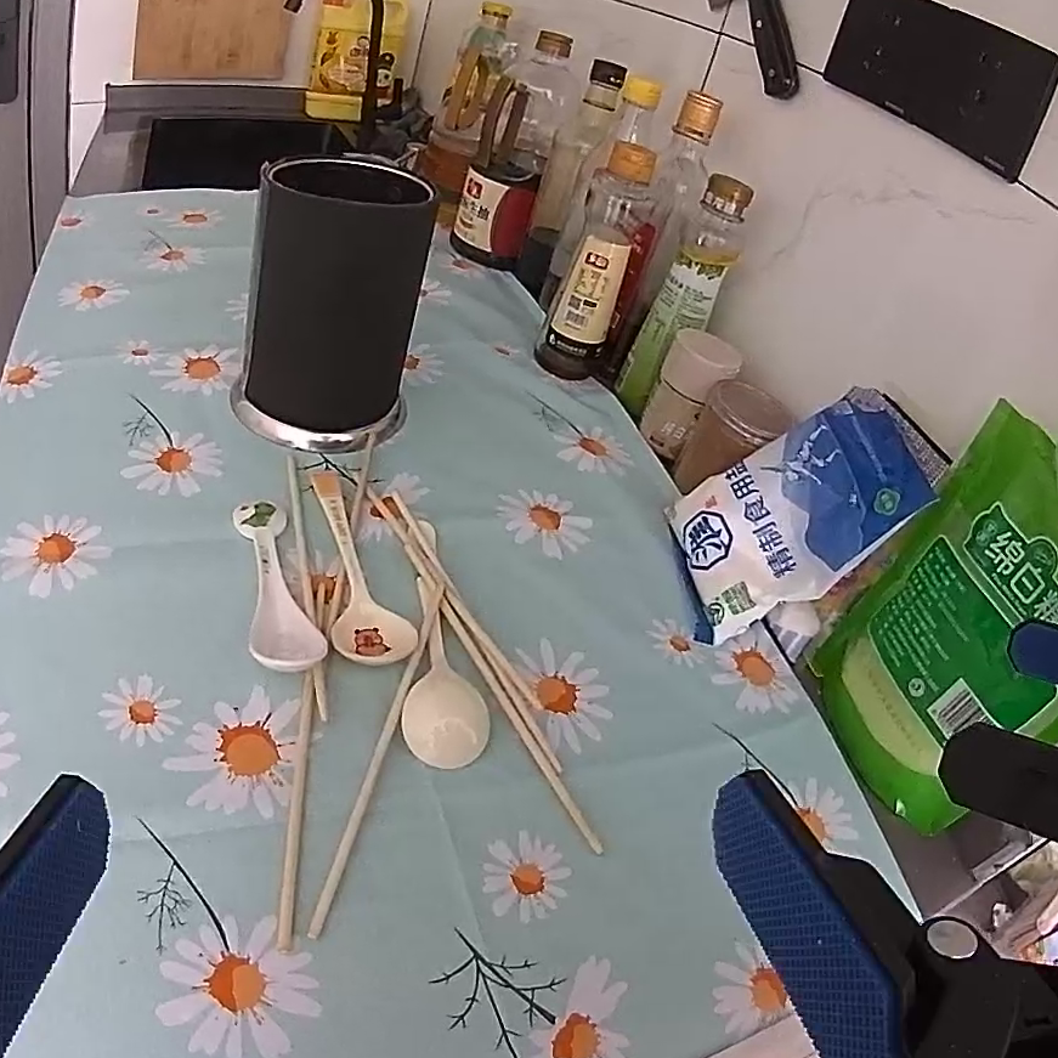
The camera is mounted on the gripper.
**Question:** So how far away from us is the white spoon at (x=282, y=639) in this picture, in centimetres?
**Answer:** Approx. 36.3 cm.

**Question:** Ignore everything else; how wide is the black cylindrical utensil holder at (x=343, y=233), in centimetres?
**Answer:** Approx. 9.9 cm.

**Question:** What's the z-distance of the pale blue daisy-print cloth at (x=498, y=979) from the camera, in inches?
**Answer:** Approx. 10.7 in.

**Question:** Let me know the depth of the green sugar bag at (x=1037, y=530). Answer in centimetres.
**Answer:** Approx. 28.3 cm.

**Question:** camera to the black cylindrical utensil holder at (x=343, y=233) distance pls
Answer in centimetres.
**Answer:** Approx. 37.7 cm.

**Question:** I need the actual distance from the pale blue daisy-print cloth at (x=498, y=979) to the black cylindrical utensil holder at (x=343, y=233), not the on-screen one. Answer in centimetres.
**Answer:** Approx. 37.1 cm.

